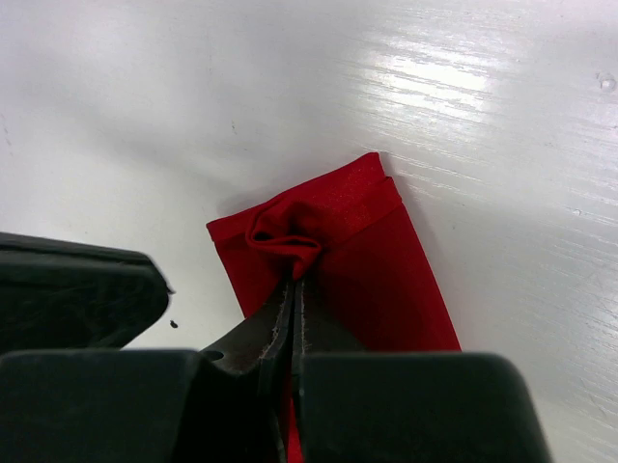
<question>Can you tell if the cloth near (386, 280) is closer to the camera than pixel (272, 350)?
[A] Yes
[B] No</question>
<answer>B</answer>
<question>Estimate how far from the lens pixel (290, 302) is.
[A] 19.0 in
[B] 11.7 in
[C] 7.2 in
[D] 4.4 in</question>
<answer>D</answer>
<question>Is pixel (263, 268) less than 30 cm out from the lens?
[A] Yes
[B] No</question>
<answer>A</answer>
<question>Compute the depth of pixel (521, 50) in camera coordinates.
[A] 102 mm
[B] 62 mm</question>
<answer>A</answer>
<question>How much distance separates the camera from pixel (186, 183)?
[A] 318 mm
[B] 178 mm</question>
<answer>B</answer>
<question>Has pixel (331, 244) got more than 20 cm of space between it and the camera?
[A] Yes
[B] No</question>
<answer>B</answer>
